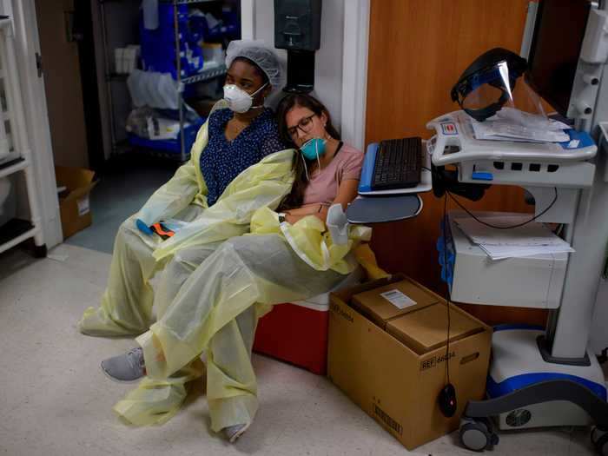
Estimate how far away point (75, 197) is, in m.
3.549
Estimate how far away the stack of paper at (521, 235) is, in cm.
201.2
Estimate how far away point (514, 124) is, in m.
1.918
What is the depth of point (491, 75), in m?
1.950
